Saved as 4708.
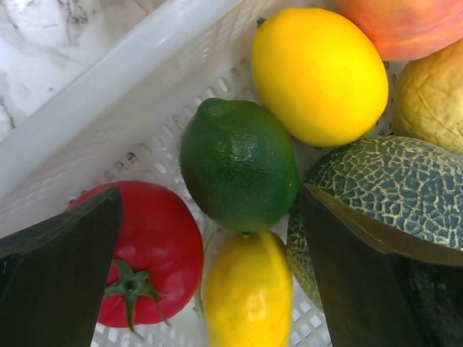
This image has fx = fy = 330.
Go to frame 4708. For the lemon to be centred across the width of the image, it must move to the left.
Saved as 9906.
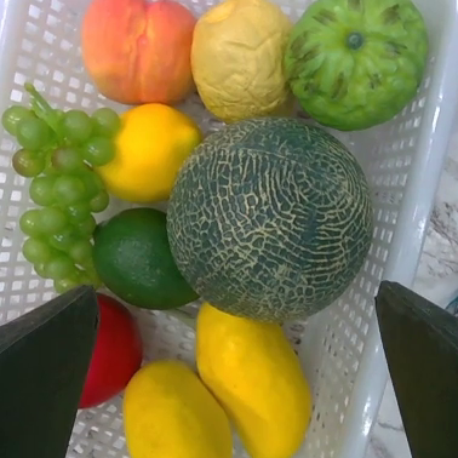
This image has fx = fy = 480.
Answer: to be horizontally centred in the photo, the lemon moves right.
